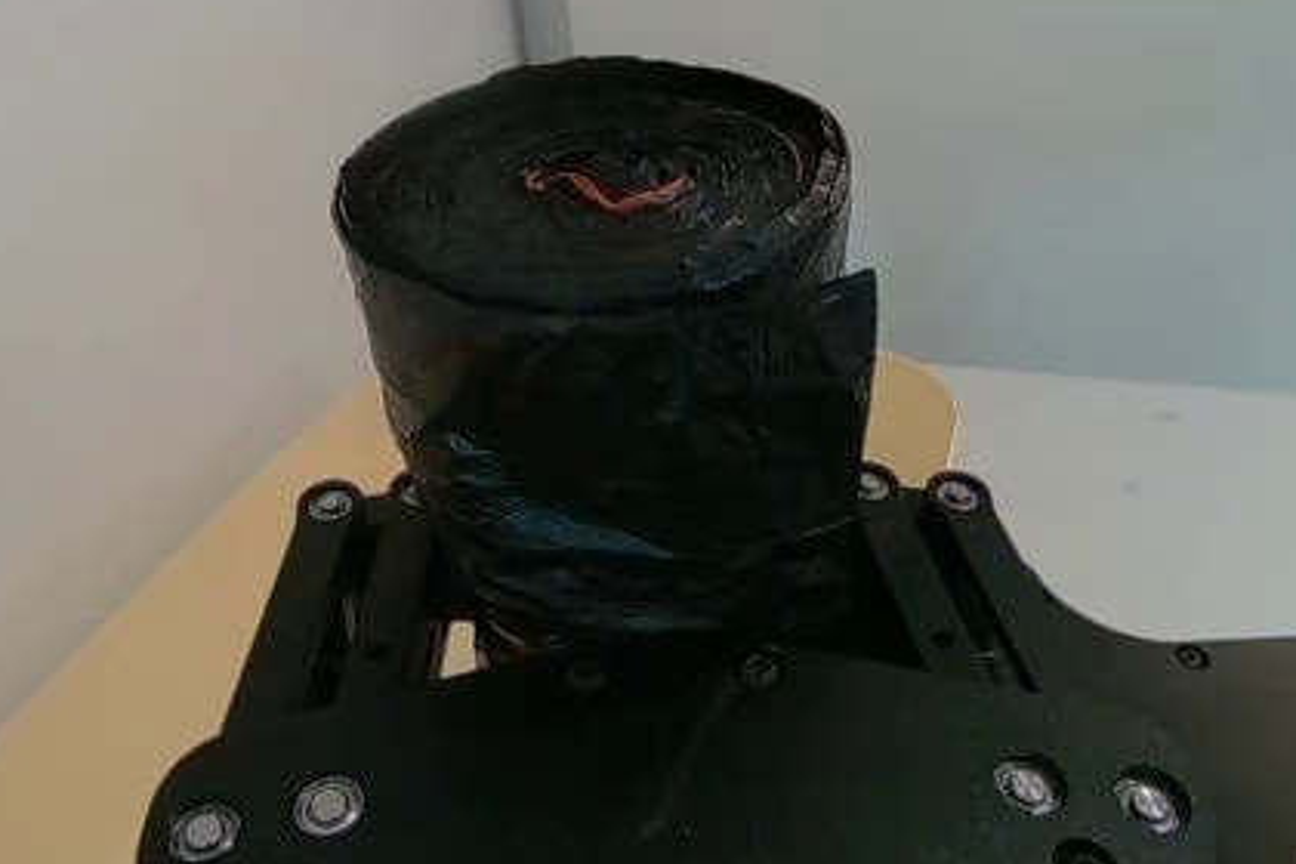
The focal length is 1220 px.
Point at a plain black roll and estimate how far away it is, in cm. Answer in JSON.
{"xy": [627, 337], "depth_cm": 11.0}
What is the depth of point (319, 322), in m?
0.58
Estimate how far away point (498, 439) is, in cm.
12.1
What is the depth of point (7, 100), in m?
0.40
